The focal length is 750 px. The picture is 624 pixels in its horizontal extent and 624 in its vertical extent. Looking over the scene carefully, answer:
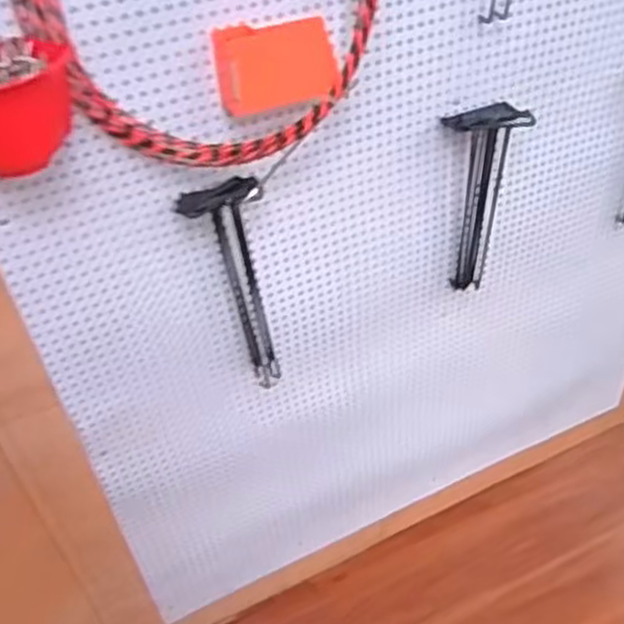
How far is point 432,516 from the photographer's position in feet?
5.576

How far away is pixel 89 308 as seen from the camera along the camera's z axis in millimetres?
1007

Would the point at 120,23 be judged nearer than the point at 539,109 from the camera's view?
Yes

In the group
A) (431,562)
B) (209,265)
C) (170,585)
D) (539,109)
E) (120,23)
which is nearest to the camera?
(120,23)

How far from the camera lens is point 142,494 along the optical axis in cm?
125.5

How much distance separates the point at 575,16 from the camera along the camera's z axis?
1124mm

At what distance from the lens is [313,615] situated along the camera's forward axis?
61.92 inches

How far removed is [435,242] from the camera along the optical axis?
124.1cm

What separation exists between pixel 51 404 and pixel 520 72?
2.671 ft

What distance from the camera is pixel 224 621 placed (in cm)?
153.4

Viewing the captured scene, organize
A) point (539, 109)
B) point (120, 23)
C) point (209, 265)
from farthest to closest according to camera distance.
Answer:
point (539, 109) > point (209, 265) > point (120, 23)

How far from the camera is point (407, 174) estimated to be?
1152 mm

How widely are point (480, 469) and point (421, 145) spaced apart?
845 millimetres

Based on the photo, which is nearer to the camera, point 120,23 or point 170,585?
point 120,23

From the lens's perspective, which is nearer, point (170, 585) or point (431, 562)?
point (170, 585)

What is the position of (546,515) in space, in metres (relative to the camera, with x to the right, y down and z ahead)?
(0.547, 0.473, 1.662)

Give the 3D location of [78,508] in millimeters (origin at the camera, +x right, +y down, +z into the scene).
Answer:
(-358, 306, 1151)

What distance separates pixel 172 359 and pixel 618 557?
1089 millimetres

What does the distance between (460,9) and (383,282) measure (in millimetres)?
409

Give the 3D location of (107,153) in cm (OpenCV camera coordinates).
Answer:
(-23.2, -17.5, 92.7)

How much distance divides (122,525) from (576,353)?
39.52 inches

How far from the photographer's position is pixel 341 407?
1.378m

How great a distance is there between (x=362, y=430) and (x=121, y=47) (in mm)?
817
